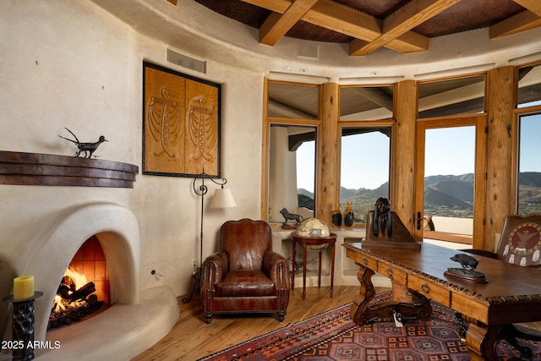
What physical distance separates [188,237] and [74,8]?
8.60 ft

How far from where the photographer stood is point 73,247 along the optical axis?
226 centimetres

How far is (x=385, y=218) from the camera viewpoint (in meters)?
3.20

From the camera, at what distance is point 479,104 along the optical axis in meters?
4.32

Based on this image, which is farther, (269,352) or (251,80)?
(251,80)

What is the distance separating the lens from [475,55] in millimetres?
4039

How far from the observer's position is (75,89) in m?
2.64

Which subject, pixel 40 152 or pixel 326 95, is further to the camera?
pixel 326 95

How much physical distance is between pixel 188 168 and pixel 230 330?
6.43 ft

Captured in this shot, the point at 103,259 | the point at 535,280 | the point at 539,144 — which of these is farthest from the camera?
the point at 539,144

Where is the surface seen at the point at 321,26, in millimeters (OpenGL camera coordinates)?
(638, 1919, -3896)

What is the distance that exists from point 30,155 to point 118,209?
794 millimetres

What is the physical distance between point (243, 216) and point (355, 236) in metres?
1.65

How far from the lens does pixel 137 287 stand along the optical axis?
3.01 meters

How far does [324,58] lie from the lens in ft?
14.7

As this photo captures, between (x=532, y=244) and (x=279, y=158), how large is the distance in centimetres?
320

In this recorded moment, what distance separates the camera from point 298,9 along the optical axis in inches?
129

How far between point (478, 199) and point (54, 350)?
4905 millimetres

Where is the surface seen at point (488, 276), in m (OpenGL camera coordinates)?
(1.50, -0.66, -2.15)

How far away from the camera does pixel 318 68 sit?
4539mm

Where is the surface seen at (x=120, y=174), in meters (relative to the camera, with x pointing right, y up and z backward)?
(-1.34, 0.05, -2.78)

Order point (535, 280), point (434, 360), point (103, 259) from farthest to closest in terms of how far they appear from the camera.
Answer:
point (103, 259) → point (434, 360) → point (535, 280)
